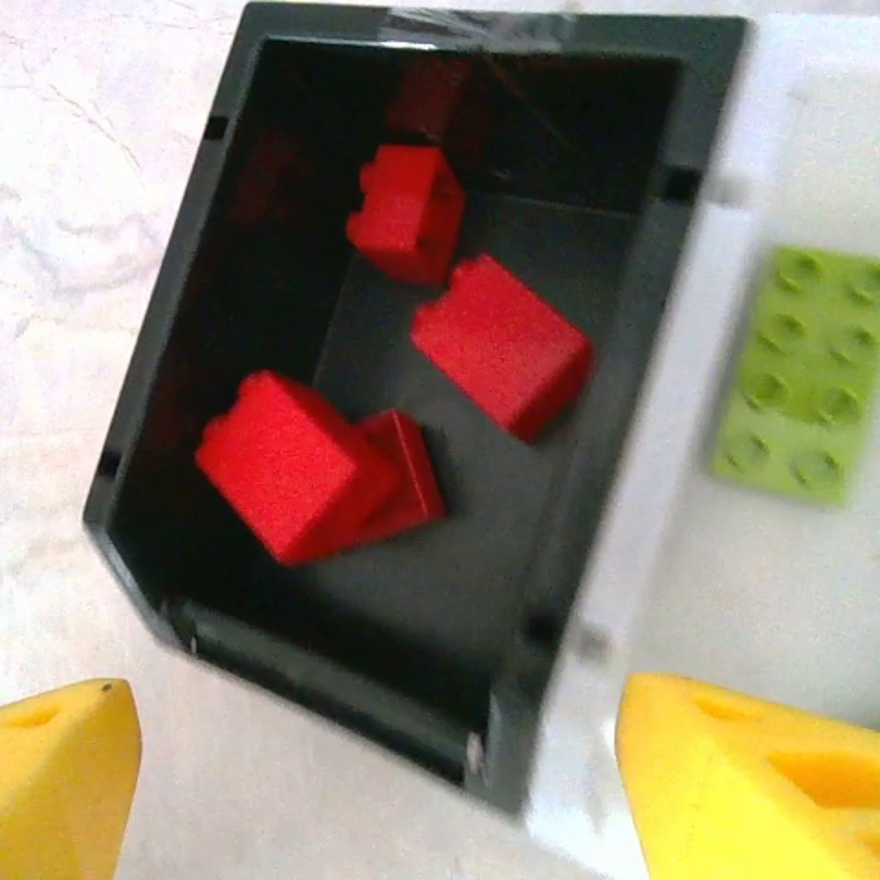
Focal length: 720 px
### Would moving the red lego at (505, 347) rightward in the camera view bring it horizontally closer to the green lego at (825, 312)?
yes

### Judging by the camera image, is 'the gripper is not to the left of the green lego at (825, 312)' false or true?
false

